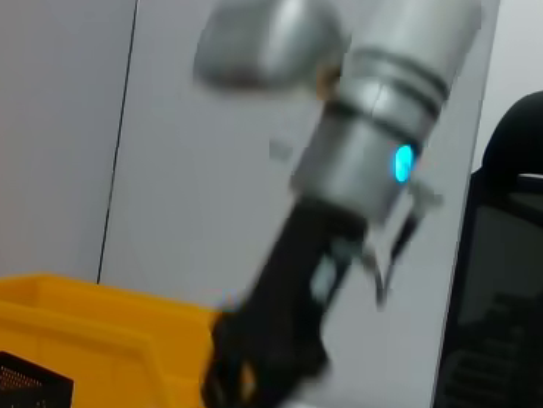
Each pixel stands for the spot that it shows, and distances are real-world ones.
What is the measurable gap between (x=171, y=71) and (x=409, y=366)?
41.8cm

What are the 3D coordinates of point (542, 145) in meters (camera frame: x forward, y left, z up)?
(1.940, -0.580, 0.126)

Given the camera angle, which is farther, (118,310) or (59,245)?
(59,245)

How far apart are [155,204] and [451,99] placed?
1.148 feet

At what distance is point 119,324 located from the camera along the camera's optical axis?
29.21 inches

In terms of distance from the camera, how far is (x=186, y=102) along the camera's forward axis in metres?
1.013

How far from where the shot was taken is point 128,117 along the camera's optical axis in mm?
1033

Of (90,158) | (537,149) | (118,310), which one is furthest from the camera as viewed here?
(537,149)

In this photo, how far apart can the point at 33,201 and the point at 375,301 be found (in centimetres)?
36.6

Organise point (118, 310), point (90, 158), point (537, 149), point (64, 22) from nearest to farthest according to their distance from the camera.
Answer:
1. point (118, 310)
2. point (64, 22)
3. point (90, 158)
4. point (537, 149)

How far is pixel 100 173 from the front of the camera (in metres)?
1.003

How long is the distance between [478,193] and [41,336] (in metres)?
1.523

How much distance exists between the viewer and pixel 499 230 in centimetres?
200.1

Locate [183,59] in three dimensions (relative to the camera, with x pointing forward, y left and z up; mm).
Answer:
(1012, 99, 163)

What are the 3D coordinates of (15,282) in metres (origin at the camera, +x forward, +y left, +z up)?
(0.737, 0.211, -0.064)

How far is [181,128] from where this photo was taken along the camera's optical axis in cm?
101.5

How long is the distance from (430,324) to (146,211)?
0.345 meters

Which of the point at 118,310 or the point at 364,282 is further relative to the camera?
the point at 364,282

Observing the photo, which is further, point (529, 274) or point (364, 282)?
point (529, 274)

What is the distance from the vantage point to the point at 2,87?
77.3cm

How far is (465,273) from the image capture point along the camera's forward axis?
79.11 inches

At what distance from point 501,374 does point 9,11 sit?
145.5cm

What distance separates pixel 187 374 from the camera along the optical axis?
0.723 m
